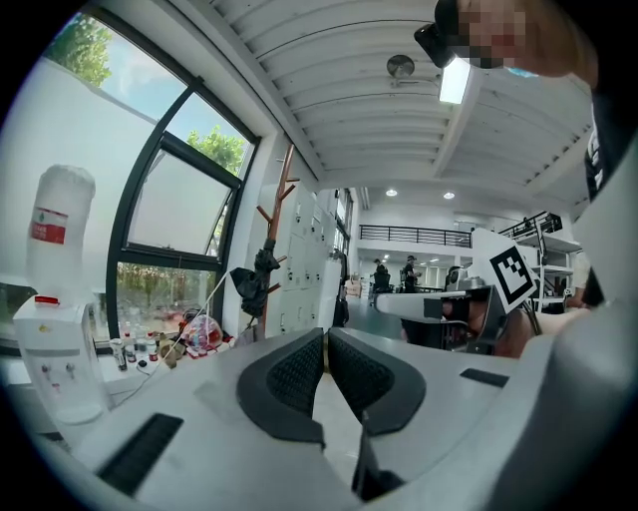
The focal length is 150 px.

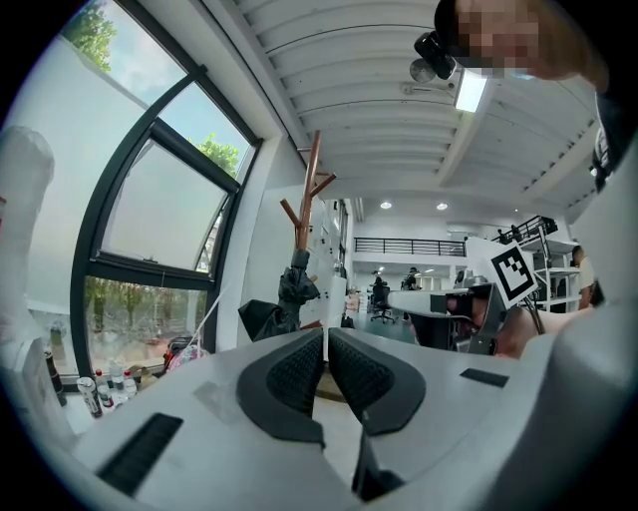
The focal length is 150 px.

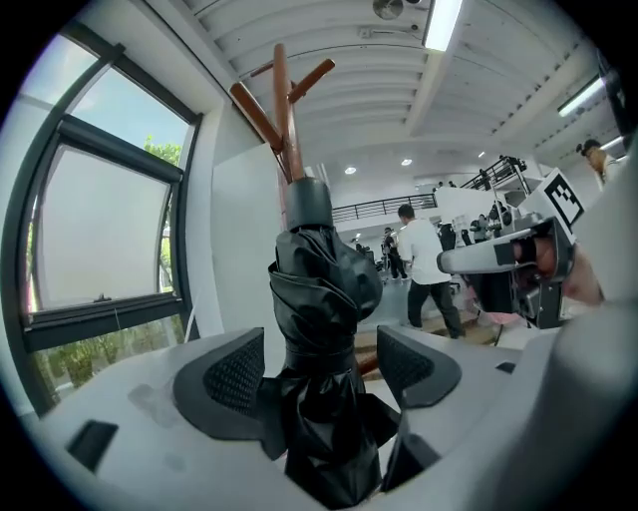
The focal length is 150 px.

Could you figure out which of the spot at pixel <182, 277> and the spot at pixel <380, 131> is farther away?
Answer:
spot at pixel <380, 131>
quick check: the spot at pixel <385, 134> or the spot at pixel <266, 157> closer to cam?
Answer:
spot at pixel <266, 157>
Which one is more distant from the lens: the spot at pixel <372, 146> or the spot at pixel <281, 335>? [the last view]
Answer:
spot at pixel <372, 146>
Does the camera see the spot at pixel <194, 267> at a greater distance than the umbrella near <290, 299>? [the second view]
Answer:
Yes
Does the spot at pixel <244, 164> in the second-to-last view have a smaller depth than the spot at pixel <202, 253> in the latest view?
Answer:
No
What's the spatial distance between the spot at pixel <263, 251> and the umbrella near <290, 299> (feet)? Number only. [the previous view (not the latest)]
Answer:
2.5
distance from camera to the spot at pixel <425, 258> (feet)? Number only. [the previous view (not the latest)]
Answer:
19.2
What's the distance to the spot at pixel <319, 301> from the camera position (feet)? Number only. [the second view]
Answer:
4.2
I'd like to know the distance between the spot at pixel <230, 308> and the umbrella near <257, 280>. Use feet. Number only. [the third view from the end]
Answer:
3.4
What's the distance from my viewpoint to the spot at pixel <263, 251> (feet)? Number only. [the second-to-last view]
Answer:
3.3
